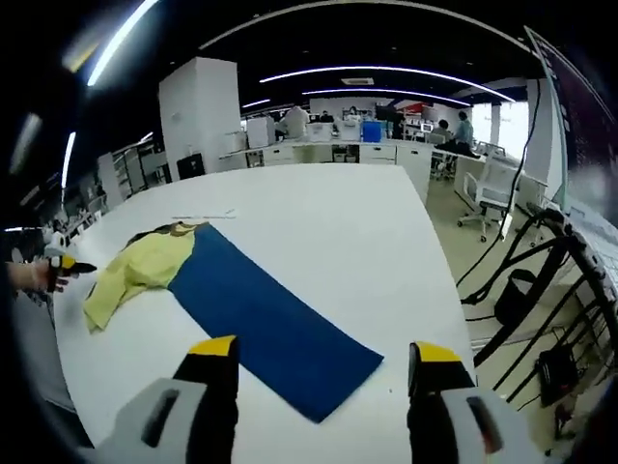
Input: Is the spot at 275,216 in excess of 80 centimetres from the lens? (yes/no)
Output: no
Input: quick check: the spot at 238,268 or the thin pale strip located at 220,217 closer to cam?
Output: the spot at 238,268
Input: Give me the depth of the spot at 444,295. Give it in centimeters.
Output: ~21.6 centimetres
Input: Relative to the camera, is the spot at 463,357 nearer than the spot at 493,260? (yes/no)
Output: yes
